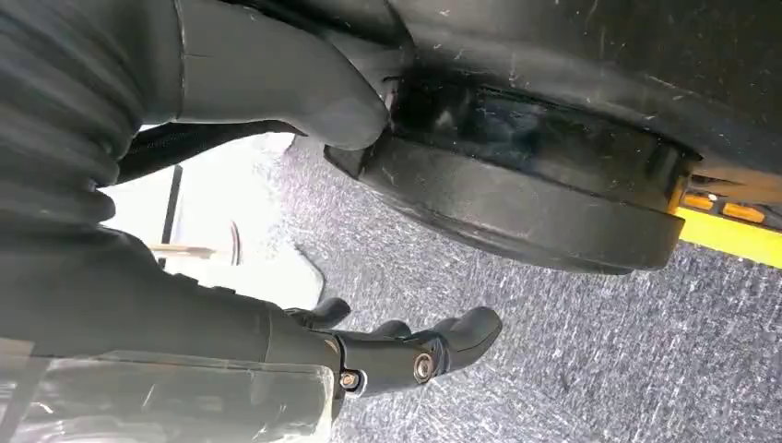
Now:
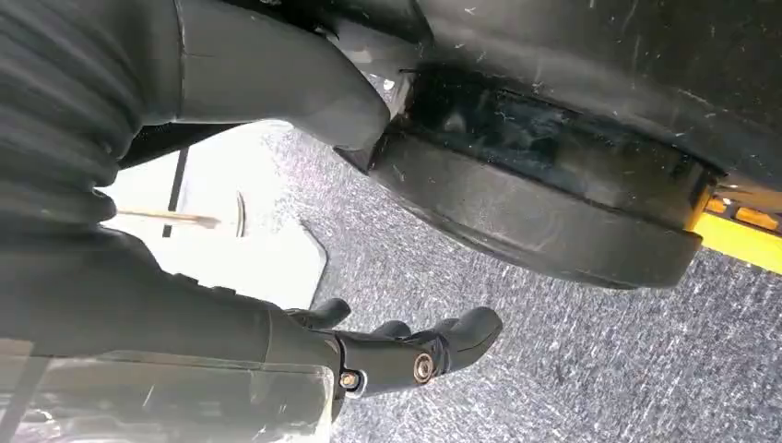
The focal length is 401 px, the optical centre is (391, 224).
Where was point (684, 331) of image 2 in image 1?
[684, 330]
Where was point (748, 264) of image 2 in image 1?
[740, 258]
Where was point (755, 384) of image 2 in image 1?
[759, 378]
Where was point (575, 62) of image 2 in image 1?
[547, 54]
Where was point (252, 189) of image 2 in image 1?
[245, 218]
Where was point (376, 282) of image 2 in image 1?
[375, 302]
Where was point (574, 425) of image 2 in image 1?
[584, 433]
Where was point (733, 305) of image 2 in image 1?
[729, 300]
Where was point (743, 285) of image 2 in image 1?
[737, 279]
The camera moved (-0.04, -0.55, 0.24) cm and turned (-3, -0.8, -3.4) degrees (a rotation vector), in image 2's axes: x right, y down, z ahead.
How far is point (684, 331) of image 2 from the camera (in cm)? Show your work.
Match in image 1: (684, 330)
Lens distortion: small
Without the rotation = (684, 330) rotated by (3, 0.8, 3.4) degrees = (682, 326)
Parallax in y = 326 - 331 = -5 px, too small to triangulate
Depth ~ 42.3 cm
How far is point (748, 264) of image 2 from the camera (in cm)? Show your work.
Match in image 1: (740, 258)
Lens distortion: small
Without the rotation = (740, 258) rotated by (3, 0.8, 3.4) degrees = (746, 258)
Parallax in y = 258 - 264 = -6 px, too small to triangulate
Depth ~ 39.7 cm
